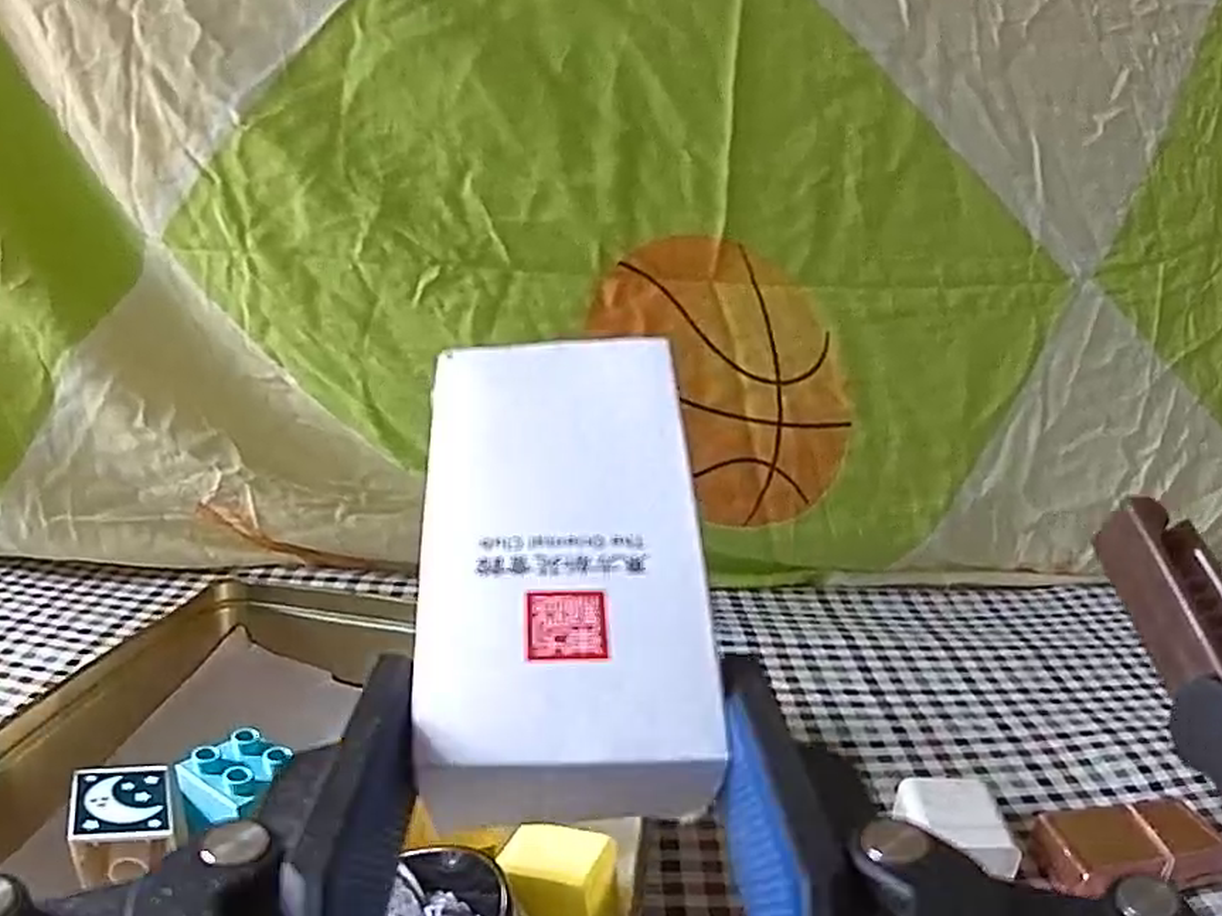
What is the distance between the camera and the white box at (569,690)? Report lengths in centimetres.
10.7cm
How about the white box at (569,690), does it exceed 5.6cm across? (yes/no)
No
